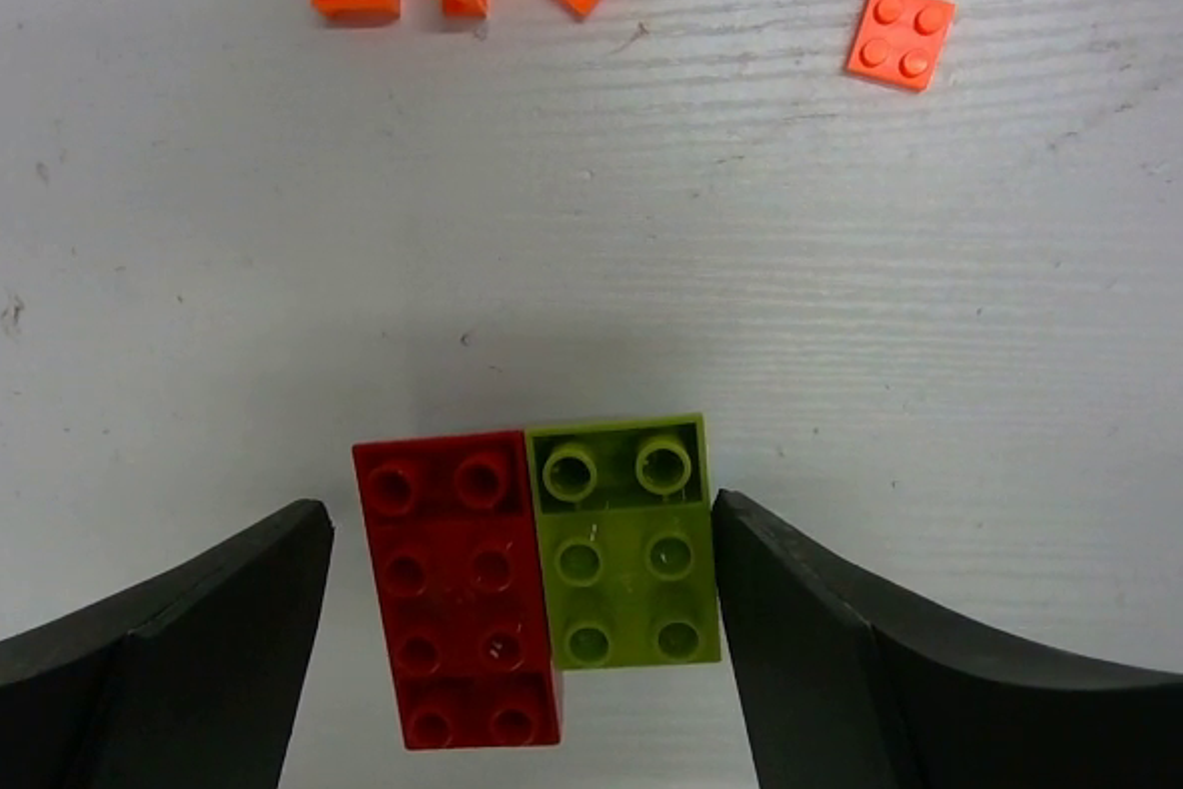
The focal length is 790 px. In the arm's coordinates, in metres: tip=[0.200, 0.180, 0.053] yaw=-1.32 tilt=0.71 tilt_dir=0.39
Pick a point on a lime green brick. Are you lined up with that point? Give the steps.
Lime green brick: pixel (619, 489)
Spot straight below the gripper: (518, 512)
Offset right in the picture ≈ 0.019 m
Offset up in the picture ≈ 0.006 m
Picture right, in the arm's axes = (cos(yaw), sin(yaw)) = (cos(-1.32), sin(-1.32)) = (0.248, -0.969)
Picture up, in the arm's axes = (-sin(yaw), cos(yaw)) = (0.969, 0.248)
Move = offset right × picture right + offset up × picture up = 0.019 × (0.248, -0.969) + 0.006 × (0.969, 0.248) = (0.011, -0.017) m
Target = tip + move = (0.200, 0.180) + (0.011, -0.017) = (0.211, 0.163) m
Length of the move = √(0.011² + (-0.017)²) = 0.02025 m
Lined up (within 0.02 m)? 0.02025 ≥ 0.02, so no
